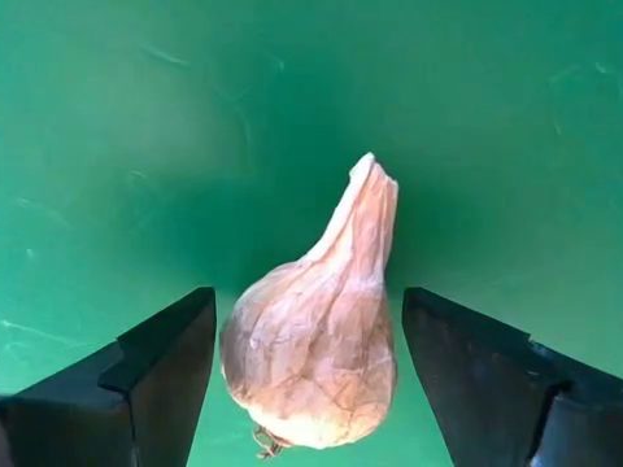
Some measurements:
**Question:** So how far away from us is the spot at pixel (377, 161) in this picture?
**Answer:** 11.6cm

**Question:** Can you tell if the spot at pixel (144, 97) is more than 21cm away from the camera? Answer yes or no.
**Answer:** no

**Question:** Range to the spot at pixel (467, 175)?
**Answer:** 11.8cm

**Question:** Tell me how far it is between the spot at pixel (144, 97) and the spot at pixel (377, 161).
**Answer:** 6.4cm

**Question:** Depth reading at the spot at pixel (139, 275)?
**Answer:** 12.0cm

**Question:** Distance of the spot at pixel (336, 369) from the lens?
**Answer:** 9.6cm

